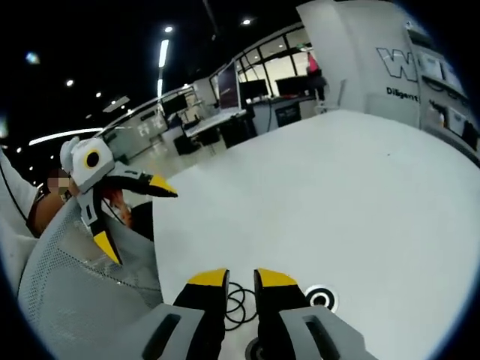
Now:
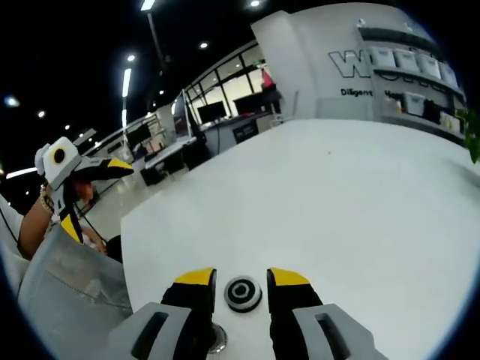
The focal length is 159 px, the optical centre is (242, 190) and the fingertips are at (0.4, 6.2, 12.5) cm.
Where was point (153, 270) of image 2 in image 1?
[184, 250]
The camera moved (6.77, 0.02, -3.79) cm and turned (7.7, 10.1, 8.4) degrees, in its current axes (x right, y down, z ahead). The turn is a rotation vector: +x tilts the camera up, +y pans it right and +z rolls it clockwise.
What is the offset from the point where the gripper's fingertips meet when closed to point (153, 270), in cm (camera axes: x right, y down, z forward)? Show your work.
Match in image 1: (184, 250)
Lens distortion: too large to triangulate
Depth by eye ~ 22.3 cm
Right of the camera ~ -15.7 cm
Down from the camera ~ 14.1 cm
From the fingertips = (right, down, depth) - fingertips = (-15.7, 14.1, 22.3) - (0.4, 6.2, 12.5) = (-16.1, 7.9, 9.8) cm
If I closed now, would that point be between the fingertips? no
